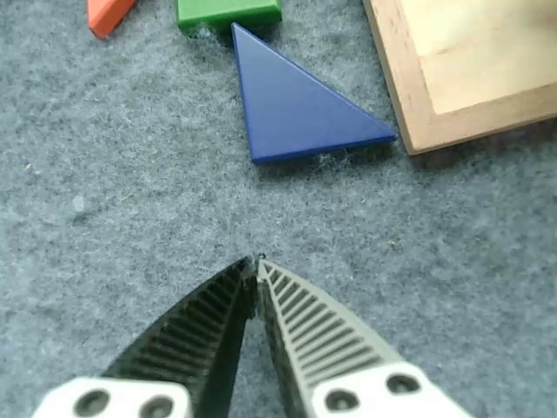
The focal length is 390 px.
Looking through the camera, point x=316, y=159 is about 5 inches away.
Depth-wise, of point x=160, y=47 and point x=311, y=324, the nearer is point x=311, y=324.
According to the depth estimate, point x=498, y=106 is 5 inches from the camera.
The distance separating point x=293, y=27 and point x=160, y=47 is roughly 2 inches.
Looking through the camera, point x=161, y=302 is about 5 inches away.
